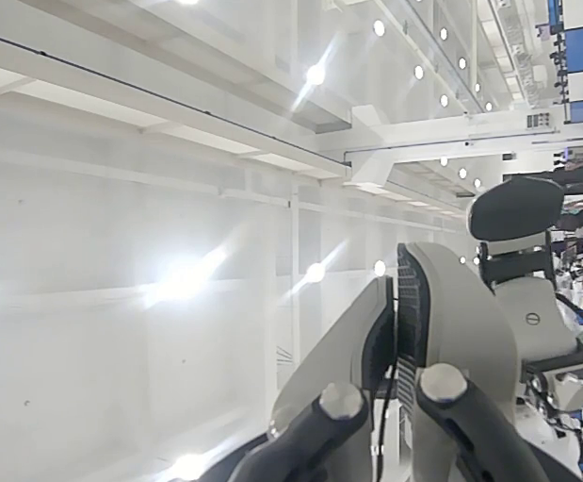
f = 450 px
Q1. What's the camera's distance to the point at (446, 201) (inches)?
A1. ~265.7 in

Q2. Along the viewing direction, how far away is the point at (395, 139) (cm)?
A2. ~545.8 cm

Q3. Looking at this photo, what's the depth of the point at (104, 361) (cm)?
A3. ~346.1 cm

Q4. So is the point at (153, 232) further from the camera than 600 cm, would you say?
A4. no

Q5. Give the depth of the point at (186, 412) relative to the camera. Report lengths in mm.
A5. ~3904 mm

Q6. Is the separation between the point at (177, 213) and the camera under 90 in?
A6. no

